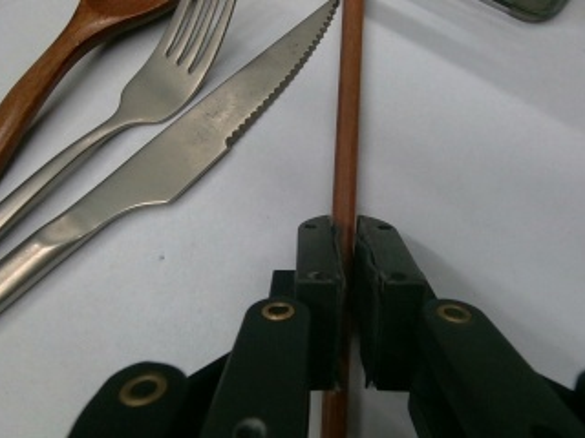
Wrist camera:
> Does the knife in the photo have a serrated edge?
Yes, part of the knife's blade is serrated.
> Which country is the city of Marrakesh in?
Marrakesh is in Morocco.
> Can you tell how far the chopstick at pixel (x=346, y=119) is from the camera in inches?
About 4.9 inches.
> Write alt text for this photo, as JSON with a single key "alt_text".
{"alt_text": "A black gripper closes around a thin brown wooden stick, with a metal knife, a fork and a wooden utensil lying to the left."}
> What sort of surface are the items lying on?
They are lying on a plain, smooth white or pale grey surface.
